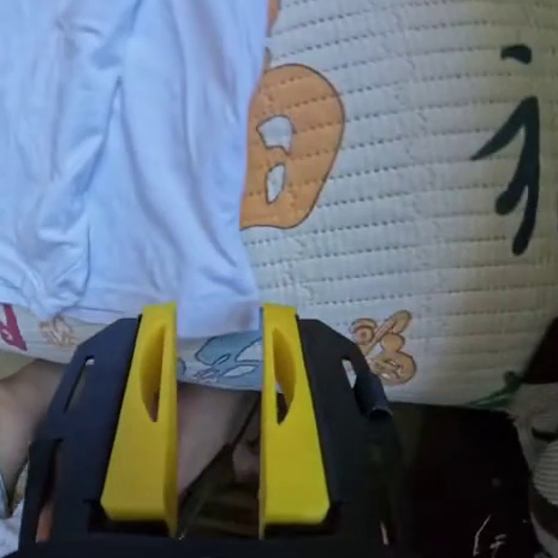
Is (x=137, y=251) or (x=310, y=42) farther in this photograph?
(x=137, y=251)

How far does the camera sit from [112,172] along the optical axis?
179 mm

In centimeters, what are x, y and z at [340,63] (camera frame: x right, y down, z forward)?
(3.2, -10.1, 14.2)

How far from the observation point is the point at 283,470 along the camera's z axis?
0.063 m

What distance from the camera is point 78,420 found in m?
0.065

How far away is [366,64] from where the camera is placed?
0.458 ft

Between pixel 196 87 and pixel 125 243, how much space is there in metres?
0.102

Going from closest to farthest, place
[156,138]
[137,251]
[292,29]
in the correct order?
[292,29] < [156,138] < [137,251]

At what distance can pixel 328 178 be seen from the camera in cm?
16.0

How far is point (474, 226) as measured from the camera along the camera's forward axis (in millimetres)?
149

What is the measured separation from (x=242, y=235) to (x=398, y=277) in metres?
0.084

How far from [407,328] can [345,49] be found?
0.141m

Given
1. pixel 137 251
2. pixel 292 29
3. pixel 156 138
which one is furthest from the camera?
pixel 137 251

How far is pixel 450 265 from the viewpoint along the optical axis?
0.519 feet

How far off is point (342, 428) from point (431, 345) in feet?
0.405

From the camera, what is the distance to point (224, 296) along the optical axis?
0.183 metres

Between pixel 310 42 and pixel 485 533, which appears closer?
pixel 310 42

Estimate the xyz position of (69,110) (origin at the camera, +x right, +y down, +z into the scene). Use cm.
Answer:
(-11.9, -10.4, 16.1)

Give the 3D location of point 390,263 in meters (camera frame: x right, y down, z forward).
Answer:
(0.056, -0.008, 0.166)

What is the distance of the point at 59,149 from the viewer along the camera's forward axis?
0.164 meters

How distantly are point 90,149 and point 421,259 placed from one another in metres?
0.186

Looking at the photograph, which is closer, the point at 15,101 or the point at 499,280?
the point at 499,280

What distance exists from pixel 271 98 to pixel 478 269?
13.0cm
